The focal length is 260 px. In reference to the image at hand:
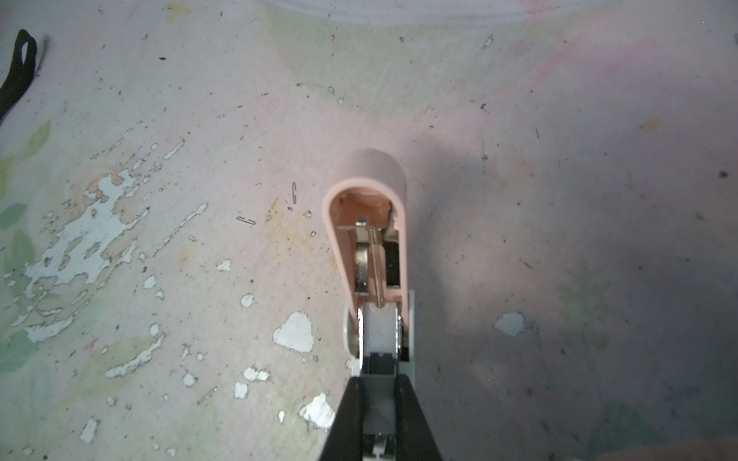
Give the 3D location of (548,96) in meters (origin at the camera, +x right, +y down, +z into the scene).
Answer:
(0.086, -0.067, 0.128)

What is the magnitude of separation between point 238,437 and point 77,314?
12.4 cm

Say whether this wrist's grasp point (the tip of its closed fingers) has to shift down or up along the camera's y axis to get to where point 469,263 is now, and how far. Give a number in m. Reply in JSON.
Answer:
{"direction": "up", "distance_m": 0.041}

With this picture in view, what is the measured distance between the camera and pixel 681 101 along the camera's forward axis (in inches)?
4.63

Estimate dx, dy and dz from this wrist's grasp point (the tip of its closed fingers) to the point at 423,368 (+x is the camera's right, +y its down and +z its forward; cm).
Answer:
(2.3, 0.3, 2.2)

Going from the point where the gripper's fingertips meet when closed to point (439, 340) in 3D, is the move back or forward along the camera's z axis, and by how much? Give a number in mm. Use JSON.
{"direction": "forward", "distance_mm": 23}

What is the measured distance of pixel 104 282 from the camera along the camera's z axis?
0.155 meters

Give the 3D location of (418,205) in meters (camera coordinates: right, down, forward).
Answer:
(0.022, -0.016, 0.130)

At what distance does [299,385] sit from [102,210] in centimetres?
16.6

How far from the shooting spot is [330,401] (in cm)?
12.1

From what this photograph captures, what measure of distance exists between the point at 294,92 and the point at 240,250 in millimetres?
93

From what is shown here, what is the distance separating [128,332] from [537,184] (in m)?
0.228

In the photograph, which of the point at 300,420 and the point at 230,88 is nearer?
the point at 300,420

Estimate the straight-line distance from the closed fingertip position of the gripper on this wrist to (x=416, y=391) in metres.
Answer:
0.031

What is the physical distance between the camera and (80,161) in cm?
17.6

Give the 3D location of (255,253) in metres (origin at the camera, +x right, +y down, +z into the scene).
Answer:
(-0.065, 0.006, 0.141)

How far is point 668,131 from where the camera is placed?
11.6 centimetres

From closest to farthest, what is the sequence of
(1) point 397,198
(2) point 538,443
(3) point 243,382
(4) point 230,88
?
1. (1) point 397,198
2. (2) point 538,443
3. (3) point 243,382
4. (4) point 230,88

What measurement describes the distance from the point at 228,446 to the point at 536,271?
16.4 centimetres

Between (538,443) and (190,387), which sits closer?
(538,443)

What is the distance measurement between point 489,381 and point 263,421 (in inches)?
4.19

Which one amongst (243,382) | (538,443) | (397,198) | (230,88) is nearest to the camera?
(397,198)

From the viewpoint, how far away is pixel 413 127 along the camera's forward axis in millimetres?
138

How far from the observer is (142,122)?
0.172 m

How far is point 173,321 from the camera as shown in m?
0.142

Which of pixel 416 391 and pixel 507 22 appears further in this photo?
pixel 507 22

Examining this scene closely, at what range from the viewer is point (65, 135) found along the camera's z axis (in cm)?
18.2
